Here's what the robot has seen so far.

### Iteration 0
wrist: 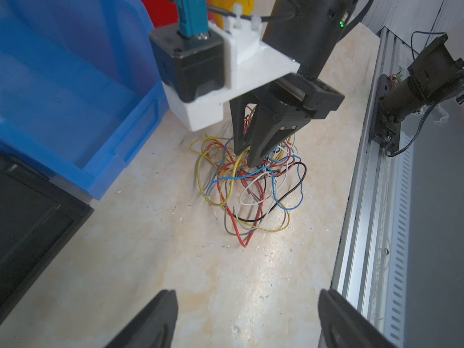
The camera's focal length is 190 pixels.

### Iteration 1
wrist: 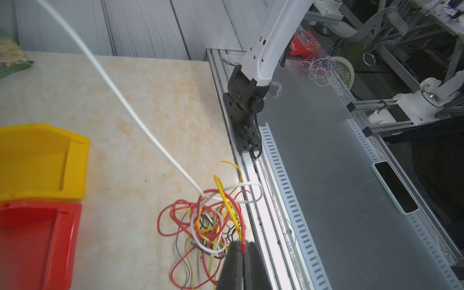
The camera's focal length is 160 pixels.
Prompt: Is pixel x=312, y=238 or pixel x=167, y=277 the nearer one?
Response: Pixel x=167, y=277

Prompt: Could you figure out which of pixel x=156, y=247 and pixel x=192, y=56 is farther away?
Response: Pixel x=192, y=56


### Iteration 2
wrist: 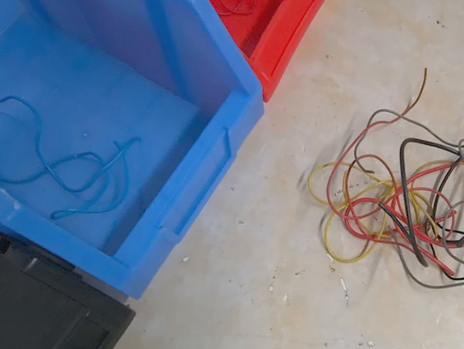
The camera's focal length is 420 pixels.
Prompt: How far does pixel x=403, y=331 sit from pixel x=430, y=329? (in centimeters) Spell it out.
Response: Two centimetres

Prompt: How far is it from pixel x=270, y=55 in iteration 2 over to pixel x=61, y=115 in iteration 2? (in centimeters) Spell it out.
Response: Sixteen centimetres

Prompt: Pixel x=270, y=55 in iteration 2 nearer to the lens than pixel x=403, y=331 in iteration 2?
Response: No

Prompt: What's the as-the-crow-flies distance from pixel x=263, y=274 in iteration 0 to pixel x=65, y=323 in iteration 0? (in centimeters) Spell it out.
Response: Twenty centimetres

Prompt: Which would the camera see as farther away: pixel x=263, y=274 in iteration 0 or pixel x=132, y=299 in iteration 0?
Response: Pixel x=263, y=274 in iteration 0

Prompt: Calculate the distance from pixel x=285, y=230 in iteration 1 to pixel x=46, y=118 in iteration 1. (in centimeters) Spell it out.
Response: Fifty-seven centimetres

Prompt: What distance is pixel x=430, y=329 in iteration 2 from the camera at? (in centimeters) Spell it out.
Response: Twenty-seven centimetres

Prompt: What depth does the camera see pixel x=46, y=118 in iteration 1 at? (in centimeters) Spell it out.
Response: Thirty-five centimetres

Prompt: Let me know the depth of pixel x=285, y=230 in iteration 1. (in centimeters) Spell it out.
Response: Thirty-seven centimetres

